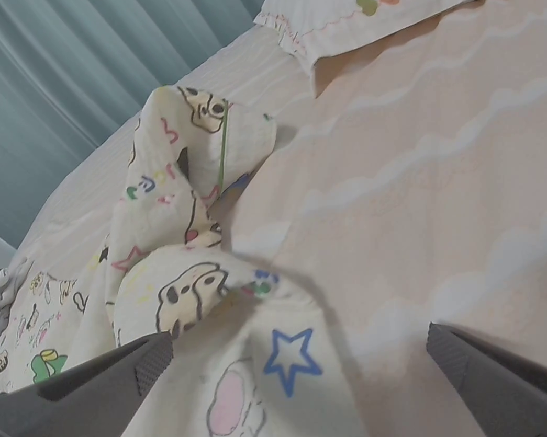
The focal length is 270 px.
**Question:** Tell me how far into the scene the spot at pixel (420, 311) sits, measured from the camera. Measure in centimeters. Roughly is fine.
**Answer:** 9cm

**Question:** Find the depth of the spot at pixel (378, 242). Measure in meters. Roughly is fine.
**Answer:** 0.12m

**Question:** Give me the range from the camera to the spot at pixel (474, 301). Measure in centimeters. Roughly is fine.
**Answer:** 8cm

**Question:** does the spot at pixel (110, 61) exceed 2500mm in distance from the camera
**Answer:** No

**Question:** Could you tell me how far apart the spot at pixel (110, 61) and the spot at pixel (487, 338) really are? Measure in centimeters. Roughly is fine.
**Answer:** 164cm

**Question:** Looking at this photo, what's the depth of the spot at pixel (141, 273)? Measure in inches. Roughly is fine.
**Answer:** 6in

